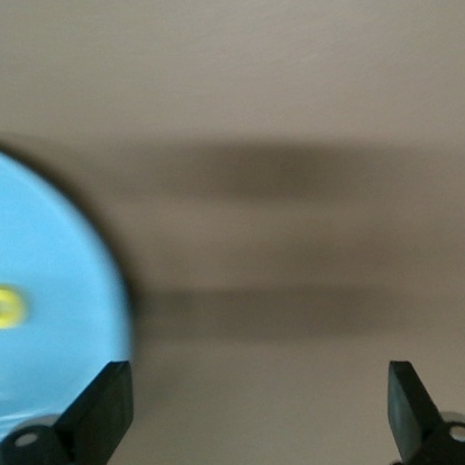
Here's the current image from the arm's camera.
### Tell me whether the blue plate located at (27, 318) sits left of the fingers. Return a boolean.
True

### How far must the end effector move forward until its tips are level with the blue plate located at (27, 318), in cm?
7.1 cm.

